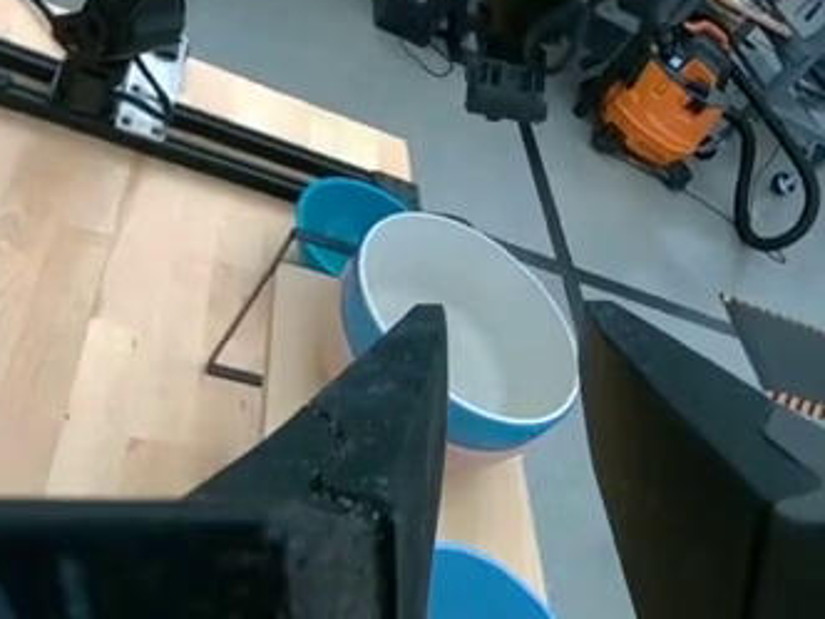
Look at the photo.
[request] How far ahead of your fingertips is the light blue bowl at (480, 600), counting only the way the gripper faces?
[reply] approx. 21cm
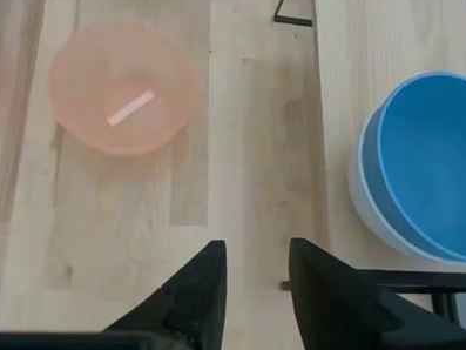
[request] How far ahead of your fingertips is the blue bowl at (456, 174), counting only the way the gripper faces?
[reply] approx. 23cm
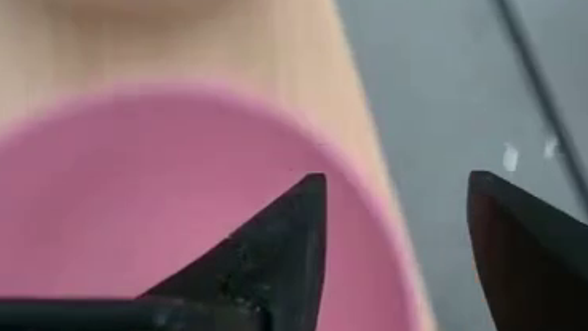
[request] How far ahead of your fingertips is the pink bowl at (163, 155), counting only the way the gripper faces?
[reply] approx. 8cm
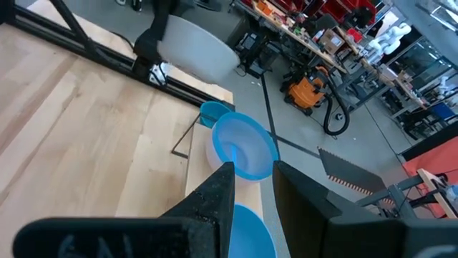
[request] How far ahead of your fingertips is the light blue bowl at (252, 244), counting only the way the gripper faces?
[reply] approx. 22cm
